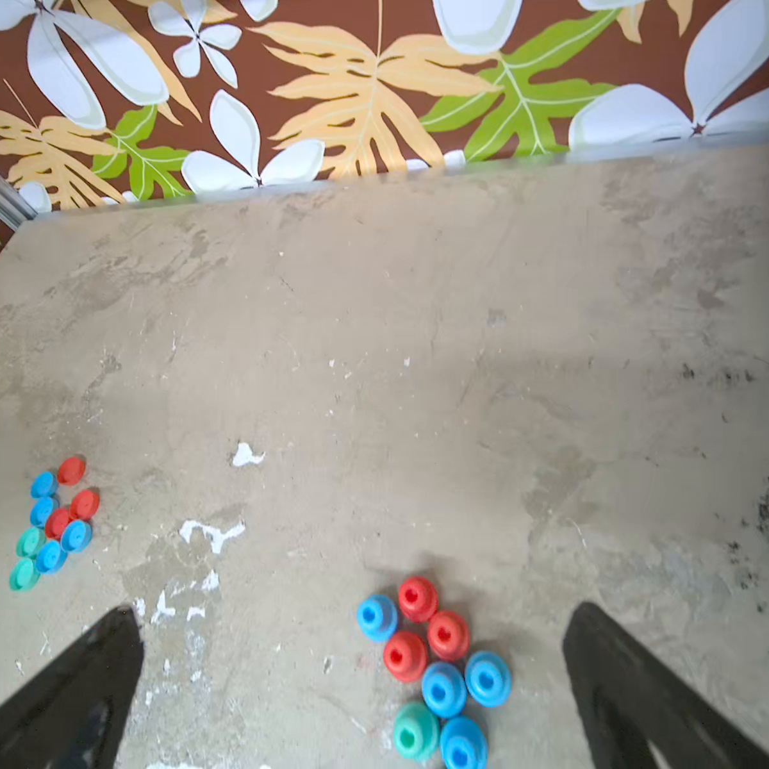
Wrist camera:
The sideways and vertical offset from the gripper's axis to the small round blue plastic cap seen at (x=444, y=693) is 5.2cm to the right and 16.7cm down.
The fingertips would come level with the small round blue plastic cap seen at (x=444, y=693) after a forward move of 8.4cm.
